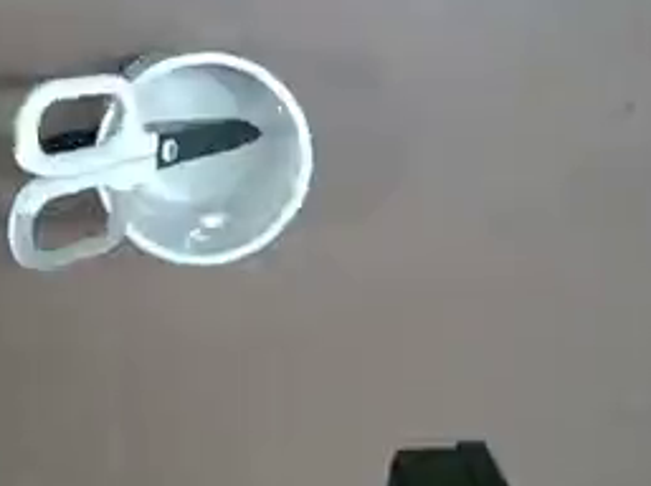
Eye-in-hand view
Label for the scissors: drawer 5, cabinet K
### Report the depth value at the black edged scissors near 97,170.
0.395 m

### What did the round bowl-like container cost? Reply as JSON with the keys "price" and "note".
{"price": null, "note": "The photo doesn't show what it cost, so I can't tell."}

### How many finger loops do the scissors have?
Two finger loops

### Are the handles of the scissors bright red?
No, the handles of the scissors are white.

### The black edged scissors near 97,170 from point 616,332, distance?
0.342 m

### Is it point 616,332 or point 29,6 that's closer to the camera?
point 29,6

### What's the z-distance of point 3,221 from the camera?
0.499 m

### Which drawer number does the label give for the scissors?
Drawer 5

